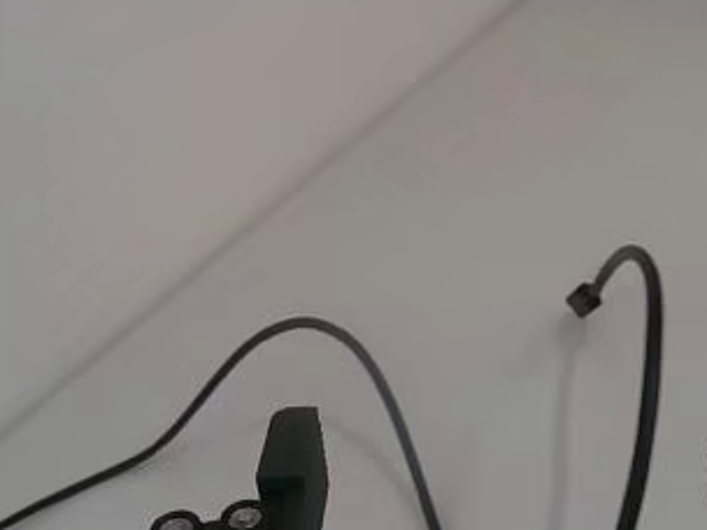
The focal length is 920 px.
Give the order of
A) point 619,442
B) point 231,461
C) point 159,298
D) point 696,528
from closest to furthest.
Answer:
point 696,528 → point 619,442 → point 231,461 → point 159,298

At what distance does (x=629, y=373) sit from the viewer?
15.74 inches

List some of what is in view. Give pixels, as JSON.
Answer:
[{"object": "cable", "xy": [643, 414]}]

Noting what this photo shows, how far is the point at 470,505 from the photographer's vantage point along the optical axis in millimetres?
371

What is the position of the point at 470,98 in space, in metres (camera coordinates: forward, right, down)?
(0.693, 0.089, -0.124)

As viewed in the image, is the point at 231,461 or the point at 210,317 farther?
the point at 210,317

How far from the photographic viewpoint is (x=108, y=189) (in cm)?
58.2

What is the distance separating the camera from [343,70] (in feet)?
2.264

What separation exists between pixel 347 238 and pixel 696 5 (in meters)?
0.347

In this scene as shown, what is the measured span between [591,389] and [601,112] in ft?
0.891

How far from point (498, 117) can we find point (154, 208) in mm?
242

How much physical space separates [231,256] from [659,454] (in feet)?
1.140

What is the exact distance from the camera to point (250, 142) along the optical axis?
64.5 centimetres

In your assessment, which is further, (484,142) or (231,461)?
(484,142)

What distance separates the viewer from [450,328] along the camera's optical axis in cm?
47.3

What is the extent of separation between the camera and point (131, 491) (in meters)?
0.462

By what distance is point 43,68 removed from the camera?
544 millimetres

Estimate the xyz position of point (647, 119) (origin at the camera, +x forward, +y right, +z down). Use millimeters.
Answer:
(582, 190, -94)
